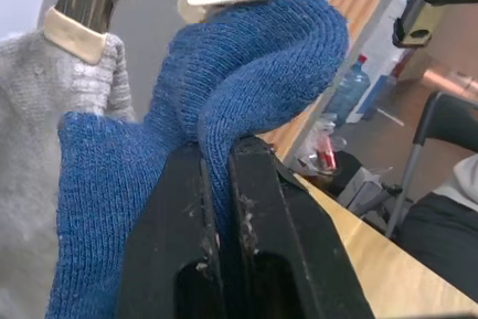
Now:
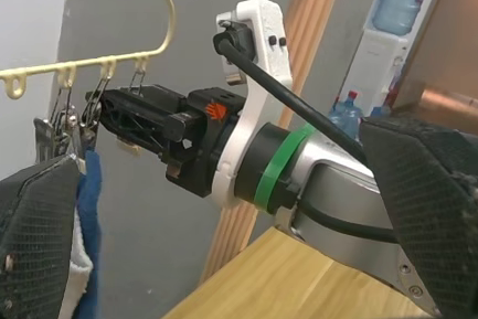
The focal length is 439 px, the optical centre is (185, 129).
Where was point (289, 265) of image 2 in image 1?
hidden
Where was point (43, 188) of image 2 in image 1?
on the gripper
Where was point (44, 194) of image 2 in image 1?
on the gripper
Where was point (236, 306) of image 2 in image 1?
hidden
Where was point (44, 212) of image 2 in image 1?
on the gripper
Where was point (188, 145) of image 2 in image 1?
moved
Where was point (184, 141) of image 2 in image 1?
moved
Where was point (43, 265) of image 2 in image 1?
on the gripper
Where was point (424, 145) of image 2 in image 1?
on the gripper
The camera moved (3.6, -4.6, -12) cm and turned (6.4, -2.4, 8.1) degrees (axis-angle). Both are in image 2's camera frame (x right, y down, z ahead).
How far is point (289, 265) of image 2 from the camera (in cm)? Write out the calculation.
Same point in image 1: hidden, so can't triangulate
Depth by eye ≈ 56.0 cm
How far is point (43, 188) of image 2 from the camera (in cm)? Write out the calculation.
Same point in image 1: it moves with the camera, so can't triangulate
Depth by eye ≈ 8.8 cm
